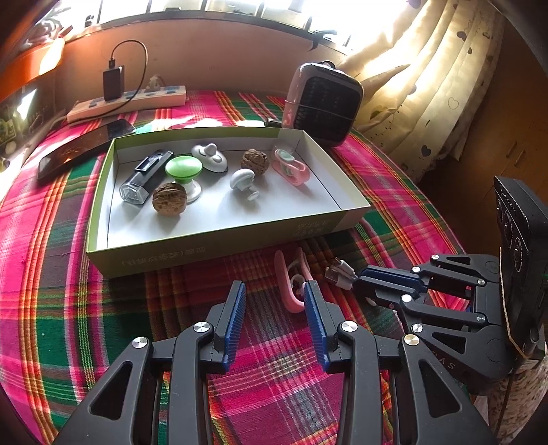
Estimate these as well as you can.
extra depth of the spot at x=337, y=266 over the spot at x=188, y=341 (m) = 0.097
